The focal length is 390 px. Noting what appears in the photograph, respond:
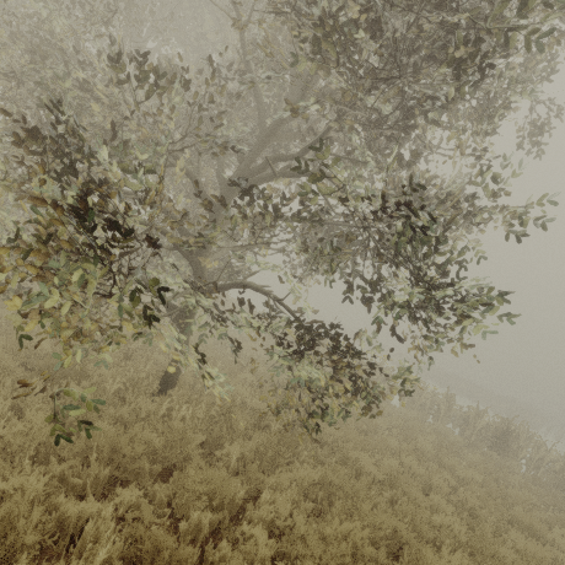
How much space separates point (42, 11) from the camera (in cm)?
702

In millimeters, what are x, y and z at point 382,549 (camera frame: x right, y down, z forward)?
(1419, 3780, 5092)

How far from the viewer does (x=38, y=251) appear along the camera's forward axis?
11.1 ft

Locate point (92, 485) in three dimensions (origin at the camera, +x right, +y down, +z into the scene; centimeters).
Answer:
(-224, 244, 459)

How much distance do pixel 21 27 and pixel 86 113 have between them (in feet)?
27.5

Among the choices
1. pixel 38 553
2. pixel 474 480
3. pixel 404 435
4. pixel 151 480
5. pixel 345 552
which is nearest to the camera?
pixel 38 553

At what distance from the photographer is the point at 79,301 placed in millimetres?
3593

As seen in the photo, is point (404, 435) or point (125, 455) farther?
point (404, 435)

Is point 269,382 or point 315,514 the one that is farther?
point 269,382

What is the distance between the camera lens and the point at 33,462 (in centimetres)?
470

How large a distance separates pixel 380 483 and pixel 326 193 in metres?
6.19

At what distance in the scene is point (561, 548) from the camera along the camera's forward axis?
296 inches

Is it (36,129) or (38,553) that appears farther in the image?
(36,129)

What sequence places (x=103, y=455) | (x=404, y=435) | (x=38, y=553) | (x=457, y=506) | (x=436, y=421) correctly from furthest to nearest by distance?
(x=436, y=421) → (x=404, y=435) → (x=457, y=506) → (x=103, y=455) → (x=38, y=553)

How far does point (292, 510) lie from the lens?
5.40 meters

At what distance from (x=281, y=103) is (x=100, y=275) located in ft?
21.3

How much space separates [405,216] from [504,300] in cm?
126

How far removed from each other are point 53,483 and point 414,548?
478 cm

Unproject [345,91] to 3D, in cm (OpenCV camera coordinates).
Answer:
(72, -208, 458)

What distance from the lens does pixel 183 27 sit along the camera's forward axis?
1413 centimetres

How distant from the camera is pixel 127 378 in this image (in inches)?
285

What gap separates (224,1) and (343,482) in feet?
46.3

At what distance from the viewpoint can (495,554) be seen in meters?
6.06
